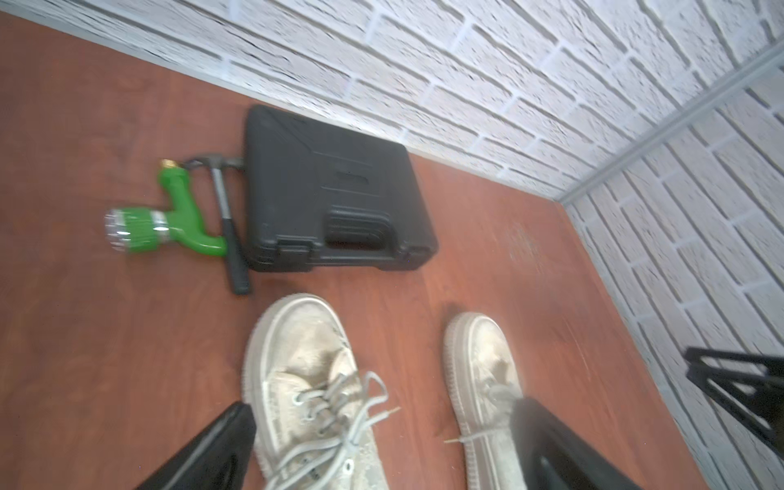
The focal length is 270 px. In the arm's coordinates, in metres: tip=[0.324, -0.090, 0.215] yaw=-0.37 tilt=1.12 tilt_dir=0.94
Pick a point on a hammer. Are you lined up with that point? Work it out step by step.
Hammer: at (229, 229)
Going straight down, the gripper lands at: (292, 430)
Gap right in the image ≈ -0.091 m
Gap up in the image ≈ 0.174 m
Image right, in the arm's axes = (cos(yaw), sin(yaw)) = (cos(-0.37), sin(-0.37)) = (0.932, -0.362)
Image up, in the arm's axes = (-sin(yaw), cos(yaw)) = (0.362, 0.932)
Move = gap right · image right + gap up · image up = -0.091 · (0.932, -0.362) + 0.174 · (0.362, 0.932) = (-0.022, 0.195) m
Target = tip + move = (0.324, -0.090) + (-0.022, 0.195) = (0.302, 0.105) m
Length of the move = √((-0.022)² + 0.195²) = 0.196 m
Lined up (within 0.02 m)? 0.196 ≥ 0.02, so no
